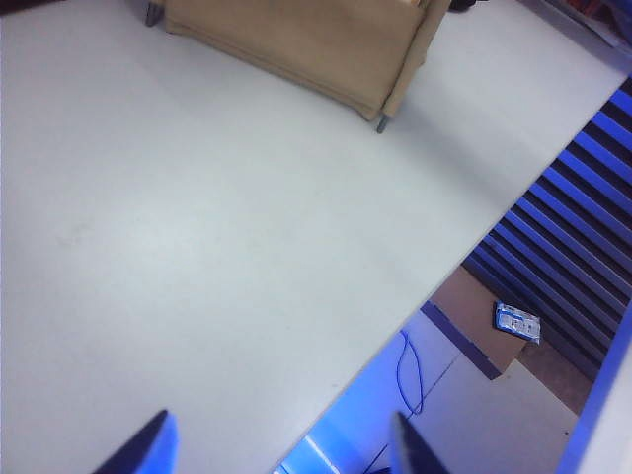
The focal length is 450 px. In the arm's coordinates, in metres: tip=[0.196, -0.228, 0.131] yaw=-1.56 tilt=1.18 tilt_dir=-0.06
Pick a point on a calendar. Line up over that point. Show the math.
Calendar: pixel (307, 39)
Going straight down, the gripper lands: below the picture
Error right in the picture ≈ 0.005 m
Error up in the picture ≈ 0.269 m
Picture right, in the arm's axes = (cos(yaw), sin(yaw)) = (cos(-1.56), sin(-1.56)) = (0.011, -1.000)
Picture up, in the arm's axes = (-sin(yaw), cos(yaw)) = (1.000, 0.011)
Move = error right × picture right + error up × picture up = 0.005 × (0.011, -1.000) + 0.269 × (1.000, 0.011) = (0.269, -0.002) m
Target = tip + move = (0.196, -0.228) + (0.269, -0.002) = (0.465, -0.230) m
Length of the move = √(0.269² + (-0.002)²) = 0.269 m
Lined up before moving (within 0.02 m)? 0.269 ≥ 0.02, so no
